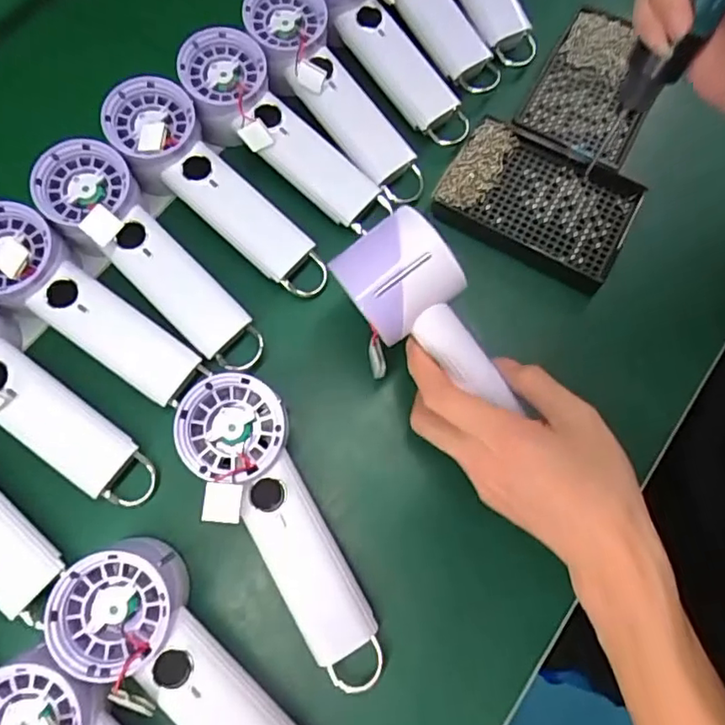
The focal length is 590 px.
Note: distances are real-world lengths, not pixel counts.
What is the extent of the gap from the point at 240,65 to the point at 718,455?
17.92 inches

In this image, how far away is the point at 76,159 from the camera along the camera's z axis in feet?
1.32

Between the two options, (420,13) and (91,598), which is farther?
(420,13)

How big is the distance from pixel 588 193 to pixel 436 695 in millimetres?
360

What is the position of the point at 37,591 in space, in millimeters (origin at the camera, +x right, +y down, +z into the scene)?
(-195, 137, 362)

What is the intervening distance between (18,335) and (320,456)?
233 millimetres

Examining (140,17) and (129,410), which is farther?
(140,17)

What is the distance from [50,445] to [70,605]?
4.06 inches

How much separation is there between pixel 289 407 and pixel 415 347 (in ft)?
0.35

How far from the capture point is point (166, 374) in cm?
39.9

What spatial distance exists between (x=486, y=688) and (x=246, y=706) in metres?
0.14

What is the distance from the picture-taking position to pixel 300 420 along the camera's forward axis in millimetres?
410

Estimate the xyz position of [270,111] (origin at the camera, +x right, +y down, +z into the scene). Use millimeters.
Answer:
(-70, -192, 439)

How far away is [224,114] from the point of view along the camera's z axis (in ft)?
1.41

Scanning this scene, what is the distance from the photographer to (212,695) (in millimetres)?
334

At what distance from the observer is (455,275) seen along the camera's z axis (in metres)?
0.34

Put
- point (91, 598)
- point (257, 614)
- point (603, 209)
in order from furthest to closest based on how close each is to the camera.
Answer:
point (603, 209), point (257, 614), point (91, 598)

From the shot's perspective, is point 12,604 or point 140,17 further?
point 140,17

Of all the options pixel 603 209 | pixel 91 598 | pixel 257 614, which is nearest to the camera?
pixel 91 598

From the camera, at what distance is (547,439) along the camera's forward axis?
32.2cm

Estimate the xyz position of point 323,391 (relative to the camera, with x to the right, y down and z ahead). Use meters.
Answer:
(-0.028, 0.020, 0.419)

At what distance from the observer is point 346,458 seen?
0.41 metres

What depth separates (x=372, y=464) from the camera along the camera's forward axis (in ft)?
1.33
